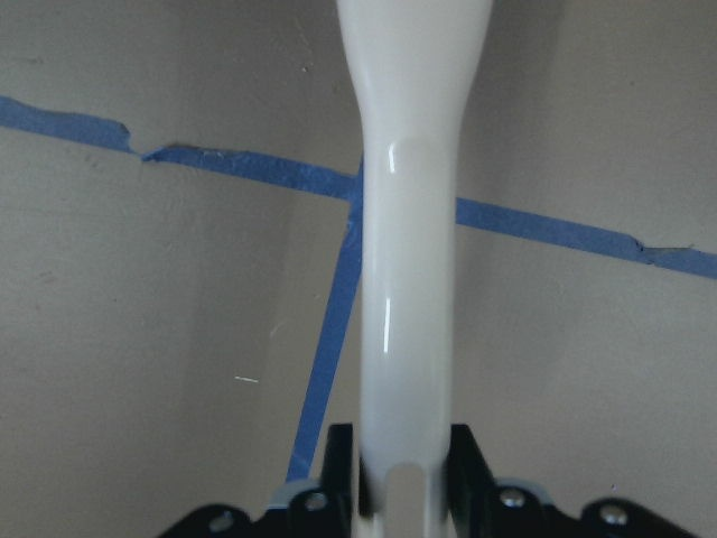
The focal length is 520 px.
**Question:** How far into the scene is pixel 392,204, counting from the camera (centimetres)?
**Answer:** 13.1

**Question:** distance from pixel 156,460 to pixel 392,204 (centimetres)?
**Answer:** 17.5

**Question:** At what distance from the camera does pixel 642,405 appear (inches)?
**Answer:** 8.9

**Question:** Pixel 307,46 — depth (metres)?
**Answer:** 0.166

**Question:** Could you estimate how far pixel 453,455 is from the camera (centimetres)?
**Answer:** 14.0

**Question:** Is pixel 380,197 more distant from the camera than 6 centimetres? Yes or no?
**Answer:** Yes

